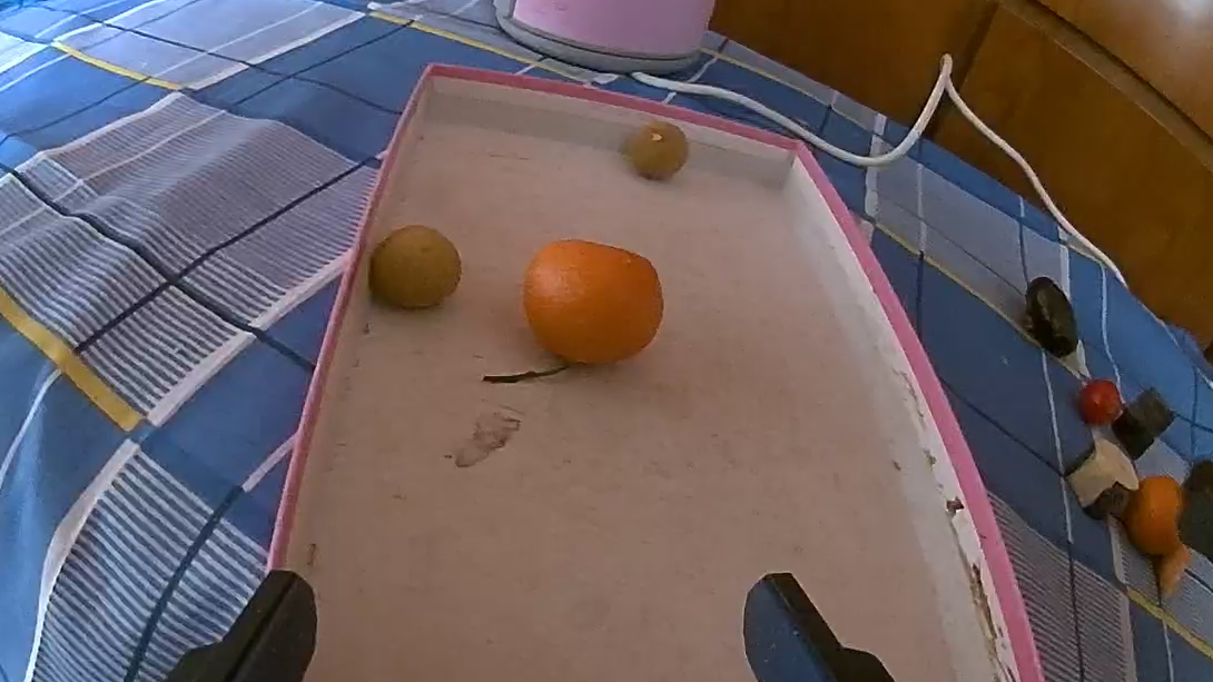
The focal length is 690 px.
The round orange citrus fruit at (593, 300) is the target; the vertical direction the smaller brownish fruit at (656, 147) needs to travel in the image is down.
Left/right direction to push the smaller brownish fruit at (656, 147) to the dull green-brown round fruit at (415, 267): left.
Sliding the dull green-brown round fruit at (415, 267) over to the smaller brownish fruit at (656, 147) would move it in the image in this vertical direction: up.
